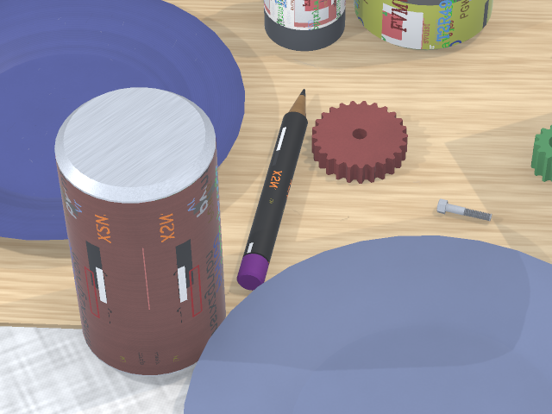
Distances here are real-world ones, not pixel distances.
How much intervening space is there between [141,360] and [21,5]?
0.832 ft

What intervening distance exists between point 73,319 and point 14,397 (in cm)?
4.8

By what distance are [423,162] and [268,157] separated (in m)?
0.078

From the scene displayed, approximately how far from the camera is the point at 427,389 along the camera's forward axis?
747 millimetres

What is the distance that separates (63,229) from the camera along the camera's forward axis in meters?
0.799

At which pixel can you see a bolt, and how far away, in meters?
(461,210), 0.819 meters

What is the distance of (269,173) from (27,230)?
0.398ft

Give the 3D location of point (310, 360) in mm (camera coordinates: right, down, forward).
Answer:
(15, 68, 757)

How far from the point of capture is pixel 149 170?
0.677m

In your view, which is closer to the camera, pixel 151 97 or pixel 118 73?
pixel 151 97

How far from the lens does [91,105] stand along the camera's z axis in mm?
703

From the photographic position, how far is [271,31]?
909 mm

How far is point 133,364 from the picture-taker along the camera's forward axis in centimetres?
74.9

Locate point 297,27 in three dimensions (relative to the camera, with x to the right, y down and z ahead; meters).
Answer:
(0.012, -0.095, 0.894)

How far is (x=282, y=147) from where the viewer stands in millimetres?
839

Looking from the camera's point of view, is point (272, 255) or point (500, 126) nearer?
point (272, 255)

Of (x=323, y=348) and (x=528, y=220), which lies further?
(x=528, y=220)

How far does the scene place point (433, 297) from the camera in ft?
2.548

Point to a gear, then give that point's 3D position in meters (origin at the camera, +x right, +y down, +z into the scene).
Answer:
[359, 141], at (0.041, -0.032, 0.843)
